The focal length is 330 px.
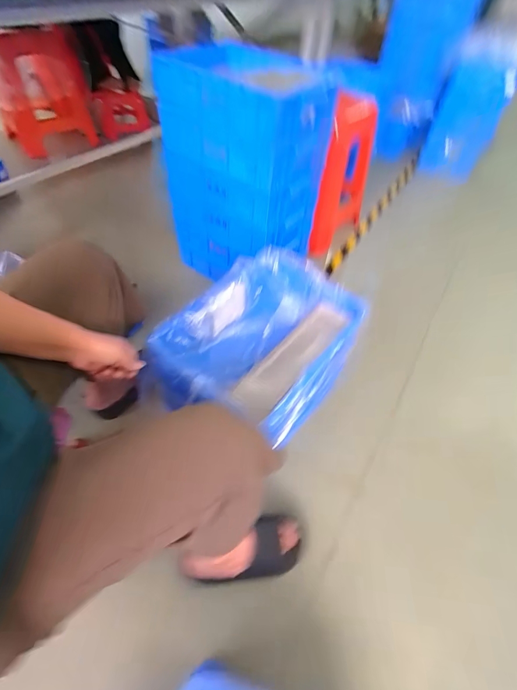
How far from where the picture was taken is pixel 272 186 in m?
0.917

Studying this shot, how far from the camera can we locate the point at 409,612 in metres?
0.761

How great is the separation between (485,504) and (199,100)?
1.242m

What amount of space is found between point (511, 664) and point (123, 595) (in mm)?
811

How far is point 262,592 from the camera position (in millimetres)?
724

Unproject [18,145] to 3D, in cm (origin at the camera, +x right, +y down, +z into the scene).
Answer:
(-120.5, -99.7, 165.3)

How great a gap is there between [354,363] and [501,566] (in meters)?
0.608

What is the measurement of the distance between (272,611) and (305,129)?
1.093m

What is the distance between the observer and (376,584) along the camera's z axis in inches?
30.87

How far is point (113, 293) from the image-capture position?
2.071 feet

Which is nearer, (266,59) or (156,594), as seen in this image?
(156,594)

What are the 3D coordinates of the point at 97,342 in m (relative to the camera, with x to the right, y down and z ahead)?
(-0.256, -0.003, 0.524)

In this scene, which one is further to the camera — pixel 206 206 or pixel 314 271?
pixel 206 206

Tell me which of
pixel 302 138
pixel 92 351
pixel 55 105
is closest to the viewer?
pixel 92 351

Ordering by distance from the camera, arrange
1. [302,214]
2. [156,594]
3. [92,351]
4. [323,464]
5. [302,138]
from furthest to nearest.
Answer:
[302,214] > [323,464] > [302,138] > [156,594] > [92,351]

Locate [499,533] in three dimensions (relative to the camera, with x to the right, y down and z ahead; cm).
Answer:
(61.8, 48.4, 84.7)

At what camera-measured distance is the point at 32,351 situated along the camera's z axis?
1.545 ft

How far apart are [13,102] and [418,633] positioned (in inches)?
93.55

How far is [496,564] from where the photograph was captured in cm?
81.4

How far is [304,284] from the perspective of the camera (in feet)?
2.667

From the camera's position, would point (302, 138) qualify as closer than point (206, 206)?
Yes

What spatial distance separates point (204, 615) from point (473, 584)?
0.644m

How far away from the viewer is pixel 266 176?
88.4 centimetres
